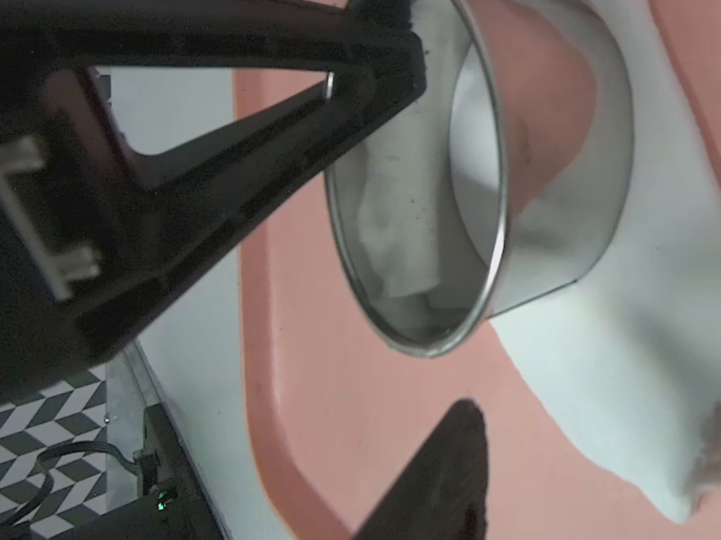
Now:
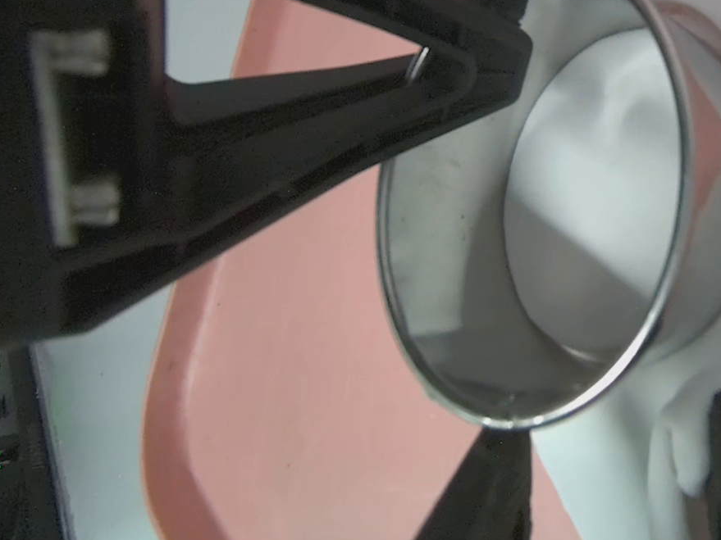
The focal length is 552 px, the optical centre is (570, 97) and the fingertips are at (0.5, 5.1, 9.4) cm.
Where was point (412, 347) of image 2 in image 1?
[374, 313]
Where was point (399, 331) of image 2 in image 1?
[364, 304]
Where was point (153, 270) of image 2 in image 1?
[148, 302]
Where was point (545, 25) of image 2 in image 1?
[440, 17]
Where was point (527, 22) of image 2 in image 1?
[416, 21]
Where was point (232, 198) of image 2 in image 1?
[194, 233]
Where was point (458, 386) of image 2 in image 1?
[414, 332]
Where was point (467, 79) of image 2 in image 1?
[369, 87]
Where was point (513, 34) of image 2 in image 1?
[399, 36]
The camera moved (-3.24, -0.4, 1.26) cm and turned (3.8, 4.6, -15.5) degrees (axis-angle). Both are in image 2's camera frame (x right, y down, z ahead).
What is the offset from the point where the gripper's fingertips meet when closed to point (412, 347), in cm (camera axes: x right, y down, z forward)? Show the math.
In image 1: (374, 313)
Lens distortion: small
Corrected for the turn = (374, 313) rotated by (-3.8, -4.6, 15.5) degrees = (257, 294)
Shift in x = 257 - 412 = -155 px
Pixels from centre = 257 - 570 = -313 px
Depth = (focal length * move right - pixels from centre * move ahead) / shift = (552 * (-3.24) - (-313) * 1.26) / (-155) = (-1788.48 - (-394.38)) / (-155) = -1394.1 / (-155) = 9.0 cm
Right of the camera ~ -2.6 cm
Down from the camera ~ 3.8 cm
Offset = (right, down, depth) - fingertips = (-2.6, 3.8, 9.0) - (0.5, 5.1, 9.4) = (-3.1, -1.3, -0.4) cm
Between the fingers? maybe
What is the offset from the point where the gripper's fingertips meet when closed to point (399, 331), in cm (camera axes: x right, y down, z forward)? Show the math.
In image 1: (364, 304)
Lens distortion: small
Corrected for the turn = (364, 304) rotated by (-3.8, -4.6, 15.5) degrees = (250, 282)
Shift in x = 250 - 399 = -149 px
Pixels from centre = 250 - 570 = -320 px
Depth = (focal length * move right - pixels from centre * move ahead) / shift = (552 * (-3.24) - (-320) * 1.26) / (-149) = (-1788.48 - (-403.2)) / (-149) = -1385.28 / (-149) = 9.3 cm
Right of the camera ~ -2.9 cm
Down from the camera ~ 3.7 cm
Offset = (right, down, depth) - fingertips = (-2.9, 3.7, 9.3) - (0.5, 5.1, 9.4) = (-3.4, -1.4, -0.1) cm
Between the fingers? maybe
